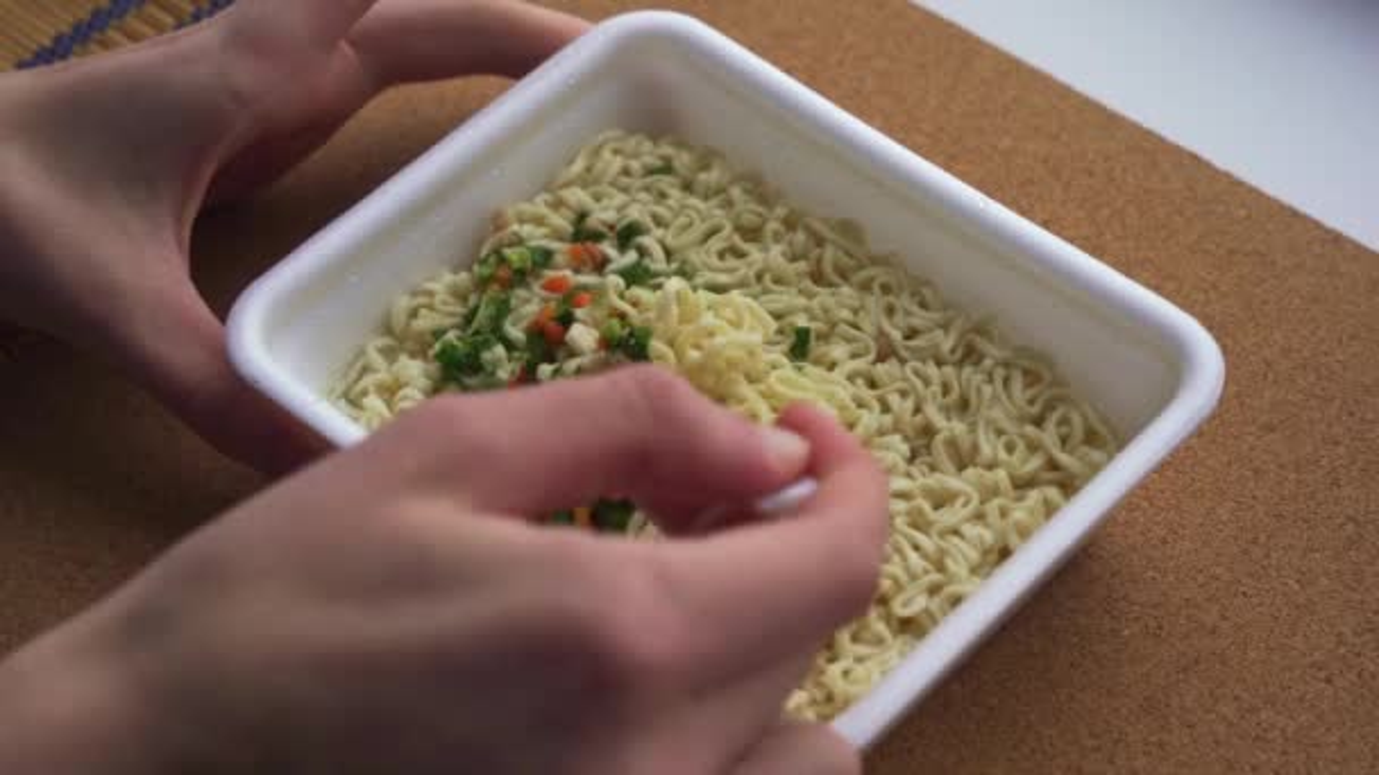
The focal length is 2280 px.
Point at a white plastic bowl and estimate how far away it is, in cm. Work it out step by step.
Pixel: (815, 175)
Edges: (379, 189), (1223, 372)
Apparent size = sqrt((1223 - 379)^2 + (372 - 189)^2) = 864 px
True size: about 14.5 cm
Depth = focal length * true size / apparent size = 2280 * 14.5 / 864 = 38.3 cm
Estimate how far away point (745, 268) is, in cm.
39.4
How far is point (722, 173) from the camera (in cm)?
40.7
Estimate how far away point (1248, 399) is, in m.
0.40
